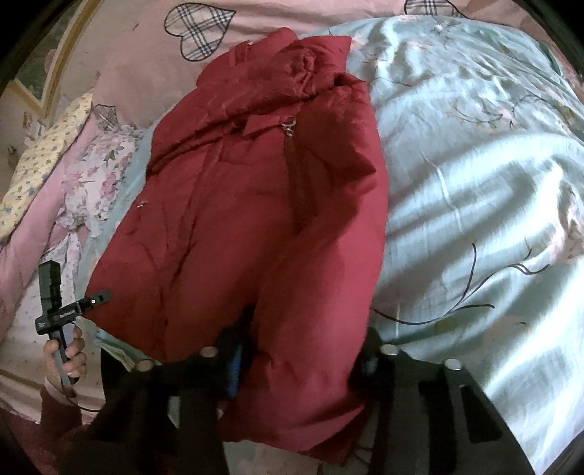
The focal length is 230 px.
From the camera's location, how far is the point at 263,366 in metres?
0.072

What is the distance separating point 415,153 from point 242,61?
43.8 cm

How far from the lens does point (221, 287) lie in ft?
0.545

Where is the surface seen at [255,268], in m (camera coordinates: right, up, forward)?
(-0.030, -0.013, 0.162)

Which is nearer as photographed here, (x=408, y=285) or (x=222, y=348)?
(x=222, y=348)

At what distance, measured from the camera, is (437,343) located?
0.314 feet

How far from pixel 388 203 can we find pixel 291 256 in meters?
0.093

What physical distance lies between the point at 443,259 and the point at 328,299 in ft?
0.276

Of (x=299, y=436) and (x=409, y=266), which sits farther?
(x=409, y=266)

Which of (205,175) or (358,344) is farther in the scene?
(205,175)

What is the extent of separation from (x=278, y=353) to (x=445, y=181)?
155 millimetres

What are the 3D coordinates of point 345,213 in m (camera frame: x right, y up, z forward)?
(0.022, 0.016, 0.098)

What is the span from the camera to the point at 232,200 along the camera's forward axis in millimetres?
209

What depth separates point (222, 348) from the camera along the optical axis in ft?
0.258

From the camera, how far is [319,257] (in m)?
0.084

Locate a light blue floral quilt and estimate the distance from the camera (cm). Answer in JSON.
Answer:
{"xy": [475, 183], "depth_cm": 12.0}

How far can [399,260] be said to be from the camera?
0.130 meters

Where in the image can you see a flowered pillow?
(99, 175)

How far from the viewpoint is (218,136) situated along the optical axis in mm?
310
